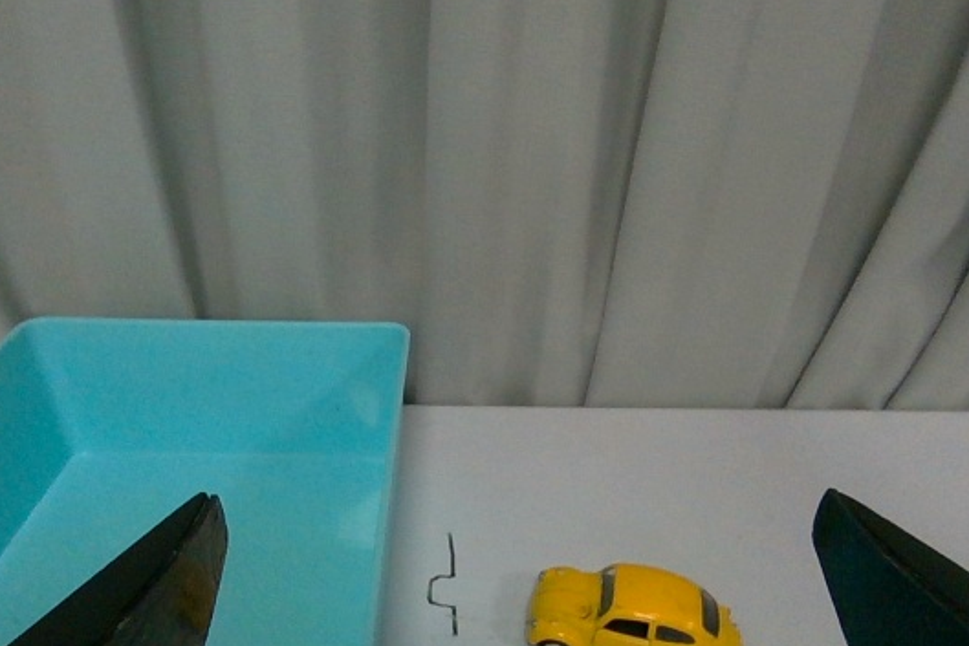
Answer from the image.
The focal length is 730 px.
In the plane perpendicular to the gripper's axis, the tool must move to align with the toy seen at column 629, row 617 by 8.0 cm right and 21.7 cm down.
For the fingertips to be even with the toy seen at column 629, row 617, the arm must advance 15.8 cm.
